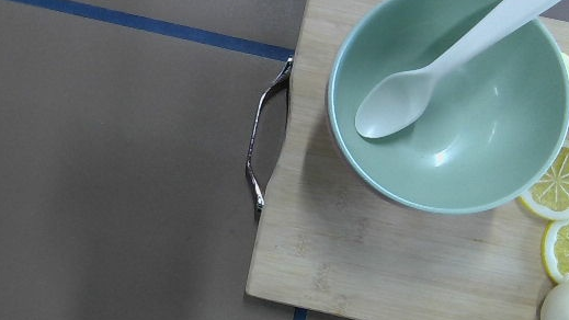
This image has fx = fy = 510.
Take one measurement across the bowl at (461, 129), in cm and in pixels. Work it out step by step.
Real size ≈ 13.5 cm
Edge pixels: (353, 30), (545, 169)
Apparent size = √((545 − 353)² + (169 − 30)²) = 237 px
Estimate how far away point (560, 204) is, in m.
0.36
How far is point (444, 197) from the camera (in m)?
0.30
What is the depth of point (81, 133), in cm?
37.7
